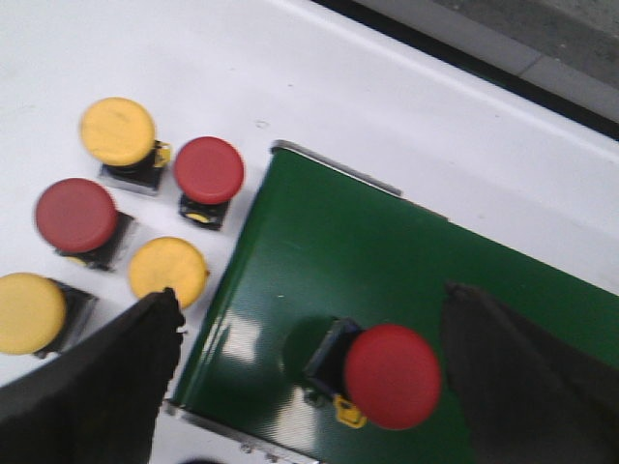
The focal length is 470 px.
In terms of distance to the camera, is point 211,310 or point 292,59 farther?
point 292,59

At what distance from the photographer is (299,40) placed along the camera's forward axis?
374mm

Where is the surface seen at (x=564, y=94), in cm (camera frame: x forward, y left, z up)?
(40.1, -21.3, 9.8)

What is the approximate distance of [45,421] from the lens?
0.210 ft

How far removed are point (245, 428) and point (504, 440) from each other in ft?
0.568

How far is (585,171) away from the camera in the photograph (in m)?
0.402

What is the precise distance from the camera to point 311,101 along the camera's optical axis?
36.3 centimetres

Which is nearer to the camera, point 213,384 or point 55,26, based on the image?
point 213,384

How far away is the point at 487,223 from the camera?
14.53 inches

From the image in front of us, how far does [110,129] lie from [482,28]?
0.276 metres

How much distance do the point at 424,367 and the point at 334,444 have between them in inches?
3.65

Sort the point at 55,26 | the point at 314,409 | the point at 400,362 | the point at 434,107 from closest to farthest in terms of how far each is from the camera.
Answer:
the point at 400,362, the point at 314,409, the point at 55,26, the point at 434,107

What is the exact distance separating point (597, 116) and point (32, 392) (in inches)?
18.22

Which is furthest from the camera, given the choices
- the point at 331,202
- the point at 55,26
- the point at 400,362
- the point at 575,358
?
the point at 55,26

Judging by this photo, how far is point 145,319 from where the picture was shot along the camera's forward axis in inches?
3.93

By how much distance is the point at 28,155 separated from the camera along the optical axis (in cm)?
31.0

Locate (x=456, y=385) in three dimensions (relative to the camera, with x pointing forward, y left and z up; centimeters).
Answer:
(11.3, -3.5, -4.1)

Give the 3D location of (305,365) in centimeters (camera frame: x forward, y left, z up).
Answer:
(24.8, 0.3, -8.1)

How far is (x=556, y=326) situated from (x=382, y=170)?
0.509ft

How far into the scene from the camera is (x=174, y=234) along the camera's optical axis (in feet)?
1.039

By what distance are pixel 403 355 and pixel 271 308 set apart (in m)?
0.092

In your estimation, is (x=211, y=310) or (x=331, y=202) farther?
(x=331, y=202)

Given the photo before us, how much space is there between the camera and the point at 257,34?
0.367 metres
